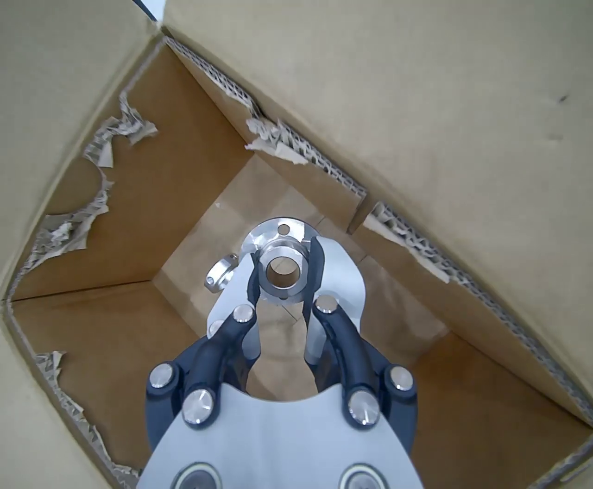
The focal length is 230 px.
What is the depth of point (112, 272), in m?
0.22
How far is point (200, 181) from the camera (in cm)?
22.7
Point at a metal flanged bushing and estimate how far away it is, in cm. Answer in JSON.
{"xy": [279, 243], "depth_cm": 12.4}
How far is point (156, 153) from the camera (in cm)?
16.3
